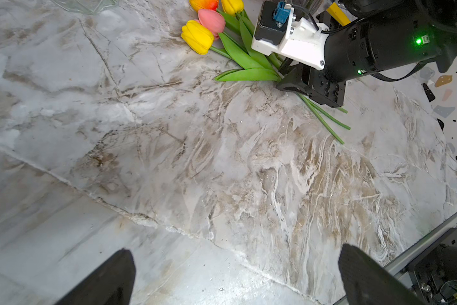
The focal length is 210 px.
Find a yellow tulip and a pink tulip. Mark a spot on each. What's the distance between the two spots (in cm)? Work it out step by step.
Yellow tulip: at (199, 38), depth ≈ 29.1 cm
Pink tulip: at (212, 20), depth ≈ 30.1 cm
Gap across the image ≈ 3.1 cm
Depth gap = 30.1 - 29.1 = 1.0 cm
Total distance = √(gap across the image² + depth gap²) = √(3.1² + 1.0²) = 3.3 cm
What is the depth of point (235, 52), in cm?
31.7
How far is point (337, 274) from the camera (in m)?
0.315
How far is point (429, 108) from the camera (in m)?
0.580
